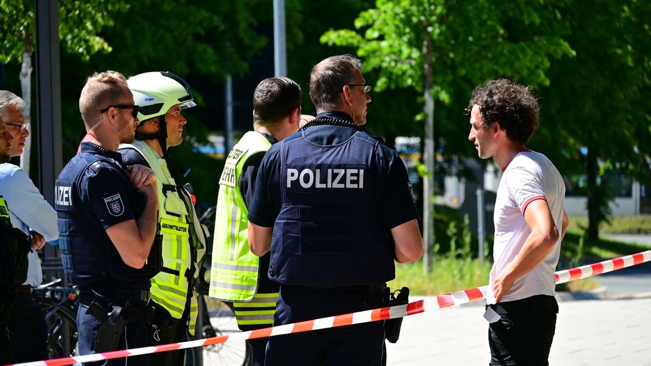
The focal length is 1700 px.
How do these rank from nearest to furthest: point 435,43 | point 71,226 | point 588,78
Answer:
point 71,226
point 435,43
point 588,78

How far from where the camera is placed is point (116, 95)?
7.48 meters

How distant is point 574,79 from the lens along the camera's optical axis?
1312 inches

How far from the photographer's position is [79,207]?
7160mm

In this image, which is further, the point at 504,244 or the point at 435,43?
the point at 435,43

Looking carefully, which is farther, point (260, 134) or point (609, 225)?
point (609, 225)

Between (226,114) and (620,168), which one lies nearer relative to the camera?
(620,168)

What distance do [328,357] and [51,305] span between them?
22.7 ft

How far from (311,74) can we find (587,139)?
1165 inches

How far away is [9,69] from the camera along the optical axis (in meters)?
14.2

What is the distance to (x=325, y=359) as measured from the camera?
676 cm

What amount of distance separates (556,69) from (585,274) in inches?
890

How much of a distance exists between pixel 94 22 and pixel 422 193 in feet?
89.6

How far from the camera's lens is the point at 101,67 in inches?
1136

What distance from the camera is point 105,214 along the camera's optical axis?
6.98 m

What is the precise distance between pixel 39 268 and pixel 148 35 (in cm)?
1891

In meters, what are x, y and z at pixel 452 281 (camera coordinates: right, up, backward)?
(1.74, -1.35, -23.20)

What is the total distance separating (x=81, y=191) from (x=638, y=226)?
56.4 metres

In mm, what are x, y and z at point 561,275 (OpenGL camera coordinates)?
(1450, -566, -10406)

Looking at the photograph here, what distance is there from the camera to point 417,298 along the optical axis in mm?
21812

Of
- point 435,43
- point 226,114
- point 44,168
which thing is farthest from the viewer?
point 226,114

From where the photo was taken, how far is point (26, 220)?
353 inches

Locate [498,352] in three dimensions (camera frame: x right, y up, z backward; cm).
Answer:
(74, -73, -730)
